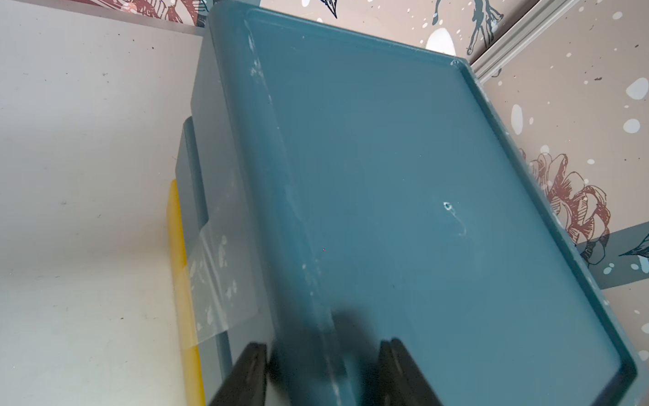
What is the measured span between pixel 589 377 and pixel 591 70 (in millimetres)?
669

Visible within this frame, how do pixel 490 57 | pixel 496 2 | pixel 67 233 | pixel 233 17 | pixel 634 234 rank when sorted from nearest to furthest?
pixel 233 17 → pixel 67 233 → pixel 634 234 → pixel 496 2 → pixel 490 57

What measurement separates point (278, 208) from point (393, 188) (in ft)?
0.205

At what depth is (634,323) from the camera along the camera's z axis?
59.1 cm

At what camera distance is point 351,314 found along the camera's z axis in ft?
0.330

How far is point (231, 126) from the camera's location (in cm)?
11.0

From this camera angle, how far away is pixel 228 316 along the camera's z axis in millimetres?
123

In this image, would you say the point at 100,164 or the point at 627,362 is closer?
the point at 627,362

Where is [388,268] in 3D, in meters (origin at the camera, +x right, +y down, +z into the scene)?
(0.024, 0.023, 0.118)

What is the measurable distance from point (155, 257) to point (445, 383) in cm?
25.9

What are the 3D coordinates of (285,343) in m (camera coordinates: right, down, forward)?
(-0.010, 0.034, 0.083)

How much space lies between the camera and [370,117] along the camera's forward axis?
0.151 meters

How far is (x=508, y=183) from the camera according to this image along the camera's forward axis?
0.619ft

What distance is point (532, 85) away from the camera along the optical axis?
2.211 ft

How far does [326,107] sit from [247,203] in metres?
0.062

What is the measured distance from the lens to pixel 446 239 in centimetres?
14.1

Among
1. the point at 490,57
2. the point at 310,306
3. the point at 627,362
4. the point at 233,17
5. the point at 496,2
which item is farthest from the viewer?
the point at 490,57

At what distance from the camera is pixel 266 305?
8.9cm

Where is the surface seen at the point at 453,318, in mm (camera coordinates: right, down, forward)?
(51, 42, 124)

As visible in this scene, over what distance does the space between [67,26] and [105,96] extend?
0.091 m

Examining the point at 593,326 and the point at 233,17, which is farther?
the point at 593,326

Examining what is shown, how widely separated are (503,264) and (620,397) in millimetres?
80

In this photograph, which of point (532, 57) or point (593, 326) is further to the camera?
point (532, 57)
